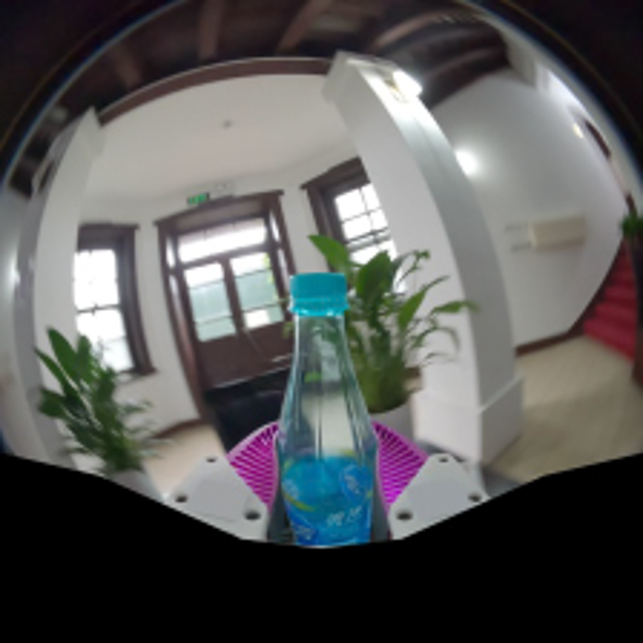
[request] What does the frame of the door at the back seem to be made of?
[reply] Dark wood
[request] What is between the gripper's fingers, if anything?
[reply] A clear bottle with a blue cap and a blue label is between the fingers.
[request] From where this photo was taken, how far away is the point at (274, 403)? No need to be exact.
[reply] 94 cm.
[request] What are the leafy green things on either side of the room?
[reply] They are potted plants.
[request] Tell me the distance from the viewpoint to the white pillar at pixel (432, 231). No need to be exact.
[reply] 105 cm.
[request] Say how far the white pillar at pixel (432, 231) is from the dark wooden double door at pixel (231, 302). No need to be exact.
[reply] 309 cm.
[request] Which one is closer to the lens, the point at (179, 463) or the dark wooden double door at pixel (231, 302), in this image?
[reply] The point at (179, 463).
